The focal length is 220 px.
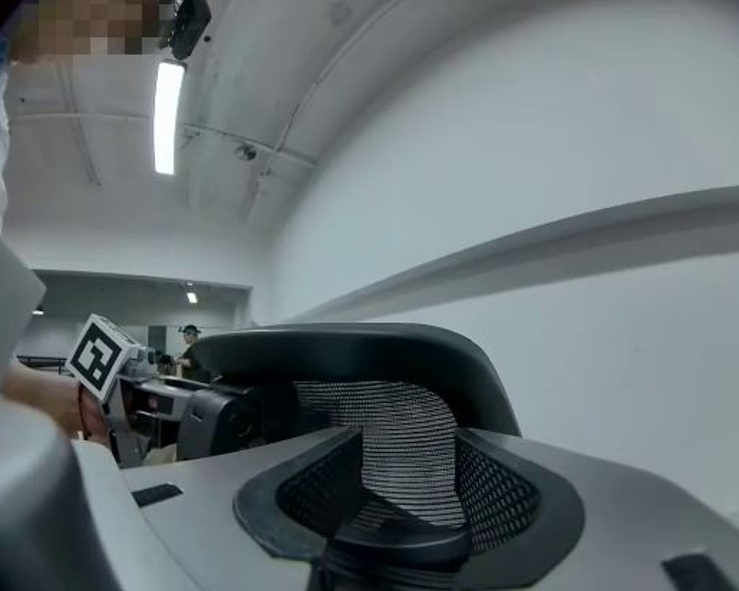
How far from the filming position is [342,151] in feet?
5.652

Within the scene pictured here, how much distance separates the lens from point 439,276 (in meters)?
0.982

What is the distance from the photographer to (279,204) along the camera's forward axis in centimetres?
281.8

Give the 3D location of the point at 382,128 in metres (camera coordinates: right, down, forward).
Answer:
(0.051, -1.125, 1.300)

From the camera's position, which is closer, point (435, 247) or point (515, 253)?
point (515, 253)

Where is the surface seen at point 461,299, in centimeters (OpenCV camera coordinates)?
(39.2, 1.0, 87.7)

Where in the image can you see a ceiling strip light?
[168, 114]

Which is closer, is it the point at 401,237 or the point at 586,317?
the point at 586,317

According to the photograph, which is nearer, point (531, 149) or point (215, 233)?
point (531, 149)

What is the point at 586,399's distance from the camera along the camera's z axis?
430 mm

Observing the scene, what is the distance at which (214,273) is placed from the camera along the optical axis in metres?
2.820

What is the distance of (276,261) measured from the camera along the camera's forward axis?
283.5cm

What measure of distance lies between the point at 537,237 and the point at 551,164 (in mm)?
253

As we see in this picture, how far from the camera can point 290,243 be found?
2.413m

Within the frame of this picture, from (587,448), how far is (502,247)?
0.771 metres

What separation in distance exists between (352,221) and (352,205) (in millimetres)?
124

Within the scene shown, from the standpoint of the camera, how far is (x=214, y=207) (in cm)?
292.8

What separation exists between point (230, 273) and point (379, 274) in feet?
9.078
